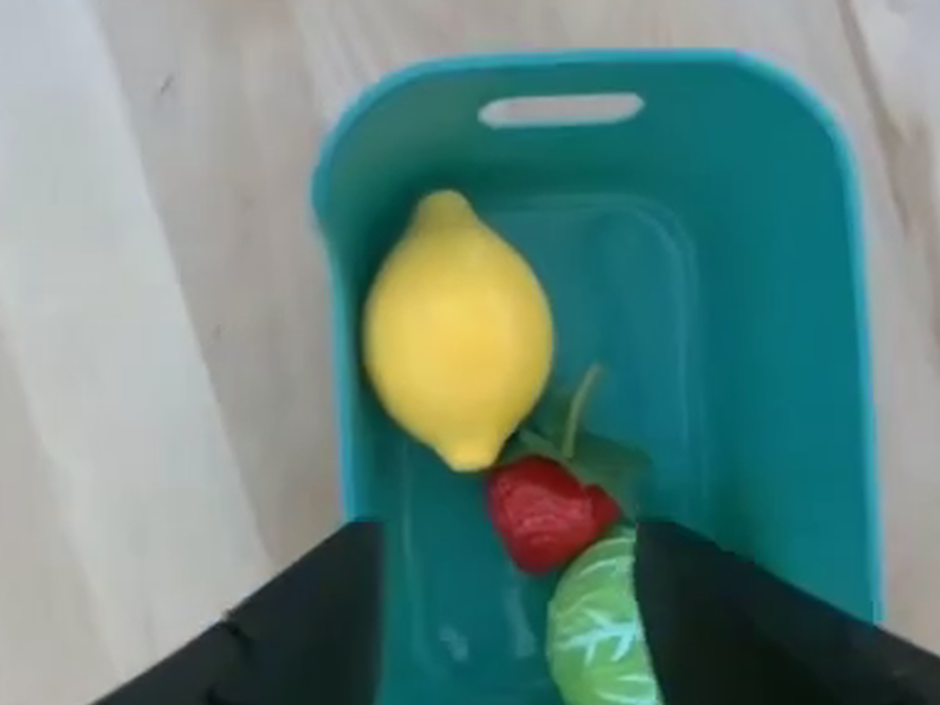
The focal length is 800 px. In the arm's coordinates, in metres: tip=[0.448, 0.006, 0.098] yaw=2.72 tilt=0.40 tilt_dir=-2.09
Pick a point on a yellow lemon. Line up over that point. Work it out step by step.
Yellow lemon: at (456, 332)
Spot straight below the gripper: (471, 514)
Offset right in the image ≈ -0.006 m
Offset up in the image ≈ 0.039 m
Image right, in the arm's axes = (cos(yaw), sin(yaw)) = (cos(2.72), sin(2.72)) = (-0.912, 0.409)
Image up, in the arm's axes = (-sin(yaw), cos(yaw)) = (-0.409, -0.912)
Move = offset right · image right + offset up · image up = -0.006 · (-0.912, 0.409) + 0.039 · (-0.409, -0.912) = (-0.010, -0.038) m
Goal = tip + move = (0.448, 0.006) + (-0.010, -0.038) = (0.438, -0.032) m
Length of the move = √((-0.010)² + (-0.038)²) = 0.039 m
Already lined up (within 0.02 m)? 0.039 ≥ 0.02, so no
